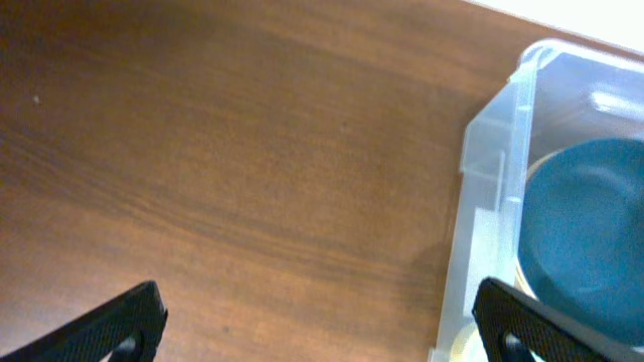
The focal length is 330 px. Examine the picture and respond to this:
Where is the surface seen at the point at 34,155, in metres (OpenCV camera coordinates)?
(-0.326, -0.030, 0.364)

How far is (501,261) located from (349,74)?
0.282 meters

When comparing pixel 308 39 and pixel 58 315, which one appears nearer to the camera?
pixel 58 315

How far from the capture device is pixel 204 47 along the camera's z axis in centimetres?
41.1

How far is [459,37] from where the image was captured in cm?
44.7

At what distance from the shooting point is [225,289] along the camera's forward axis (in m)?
0.350

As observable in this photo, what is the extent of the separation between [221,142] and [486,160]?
292 mm

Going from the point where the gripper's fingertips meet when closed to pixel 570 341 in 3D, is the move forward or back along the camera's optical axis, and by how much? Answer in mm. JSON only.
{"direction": "back", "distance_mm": 34}

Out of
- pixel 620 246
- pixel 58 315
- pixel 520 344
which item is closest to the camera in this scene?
pixel 520 344

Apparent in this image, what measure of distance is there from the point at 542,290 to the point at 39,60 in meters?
0.642

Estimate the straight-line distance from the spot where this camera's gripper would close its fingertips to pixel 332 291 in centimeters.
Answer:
27.7

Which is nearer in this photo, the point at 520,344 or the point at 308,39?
the point at 520,344

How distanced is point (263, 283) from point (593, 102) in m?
0.397

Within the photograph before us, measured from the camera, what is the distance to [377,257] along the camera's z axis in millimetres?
371

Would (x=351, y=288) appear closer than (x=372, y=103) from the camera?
Yes

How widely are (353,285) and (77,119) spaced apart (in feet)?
1.219

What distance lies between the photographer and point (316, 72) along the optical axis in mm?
416

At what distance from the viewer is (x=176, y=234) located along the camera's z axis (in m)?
0.358

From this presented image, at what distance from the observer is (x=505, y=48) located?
450 mm

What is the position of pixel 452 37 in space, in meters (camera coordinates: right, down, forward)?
(0.177, -0.199, 0.446)

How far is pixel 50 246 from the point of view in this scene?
0.344m

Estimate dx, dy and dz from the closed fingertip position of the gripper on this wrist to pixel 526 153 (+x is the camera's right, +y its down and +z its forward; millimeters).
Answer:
(166, -57, 168)

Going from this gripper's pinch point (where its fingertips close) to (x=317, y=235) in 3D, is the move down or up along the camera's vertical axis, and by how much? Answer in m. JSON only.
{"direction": "down", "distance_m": 0.027}

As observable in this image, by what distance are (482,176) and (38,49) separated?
537 mm

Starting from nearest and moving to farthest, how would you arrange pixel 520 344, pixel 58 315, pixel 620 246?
pixel 520 344
pixel 58 315
pixel 620 246

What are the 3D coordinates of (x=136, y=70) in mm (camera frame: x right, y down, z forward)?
(-229, -136, 397)

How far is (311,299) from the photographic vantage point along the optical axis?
1.165 feet
